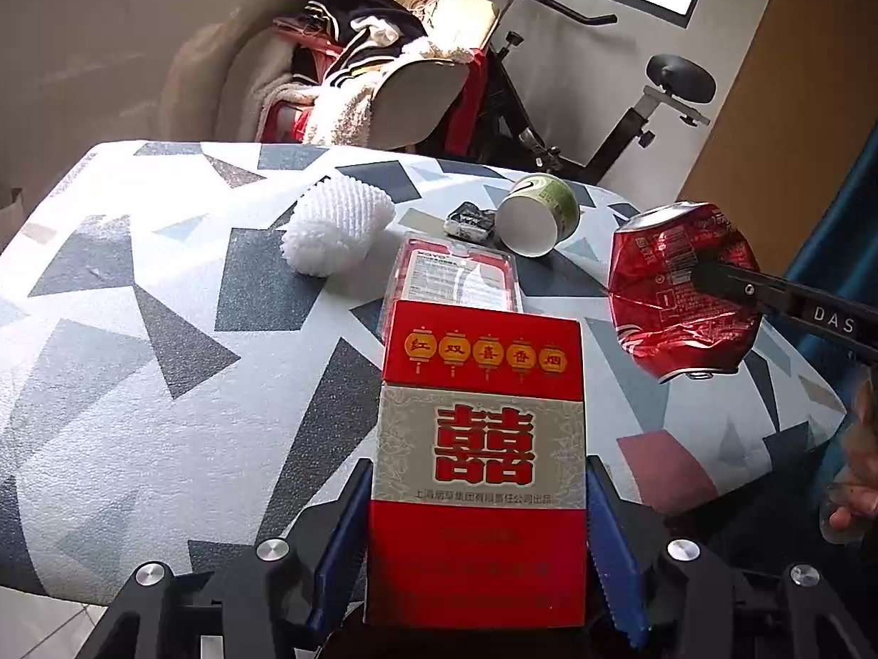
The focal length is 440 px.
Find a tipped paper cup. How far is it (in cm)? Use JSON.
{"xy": [540, 216], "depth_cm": 42.6}
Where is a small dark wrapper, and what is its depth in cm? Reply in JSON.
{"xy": [470, 224], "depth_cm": 44.4}
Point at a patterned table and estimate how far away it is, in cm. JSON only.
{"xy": [122, 342], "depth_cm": 23.1}
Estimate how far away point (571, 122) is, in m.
1.408
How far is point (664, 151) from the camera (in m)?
1.244
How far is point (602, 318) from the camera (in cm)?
42.1
